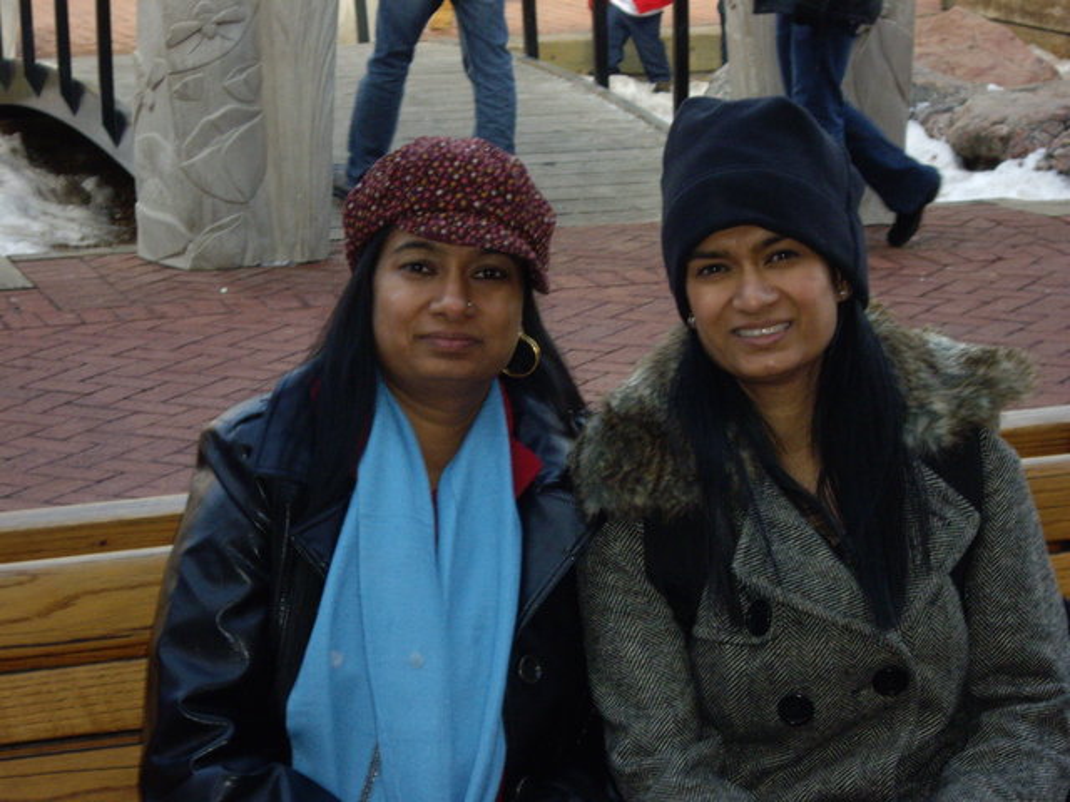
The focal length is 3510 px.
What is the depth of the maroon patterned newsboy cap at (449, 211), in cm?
304.0
